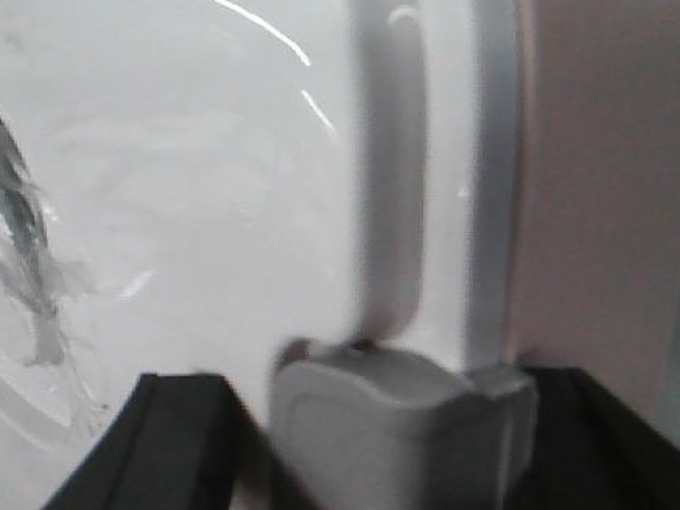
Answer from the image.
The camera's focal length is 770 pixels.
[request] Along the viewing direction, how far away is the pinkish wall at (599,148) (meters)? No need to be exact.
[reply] 0.09
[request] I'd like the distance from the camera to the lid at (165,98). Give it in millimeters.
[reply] 105
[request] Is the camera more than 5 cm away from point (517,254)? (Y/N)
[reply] Y
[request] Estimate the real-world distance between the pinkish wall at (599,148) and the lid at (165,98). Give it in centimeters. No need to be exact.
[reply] 6
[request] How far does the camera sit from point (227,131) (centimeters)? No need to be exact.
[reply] 10
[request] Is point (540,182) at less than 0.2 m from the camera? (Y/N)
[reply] Y
